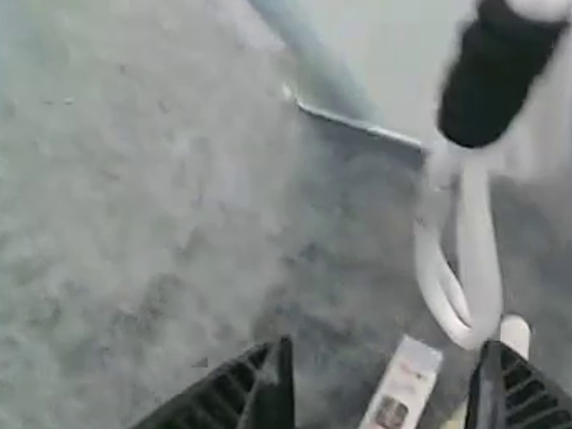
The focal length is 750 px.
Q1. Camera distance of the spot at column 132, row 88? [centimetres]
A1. Around 33.3 centimetres.

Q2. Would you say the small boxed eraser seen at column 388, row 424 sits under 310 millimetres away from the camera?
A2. Yes.

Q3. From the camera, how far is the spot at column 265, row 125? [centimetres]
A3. Around 32.5 centimetres.

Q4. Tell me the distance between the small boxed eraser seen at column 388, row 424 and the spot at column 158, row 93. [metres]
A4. Around 0.174 metres.

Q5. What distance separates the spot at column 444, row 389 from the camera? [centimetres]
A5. Around 26.1 centimetres.

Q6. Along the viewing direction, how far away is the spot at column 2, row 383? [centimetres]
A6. Around 26.2 centimetres.

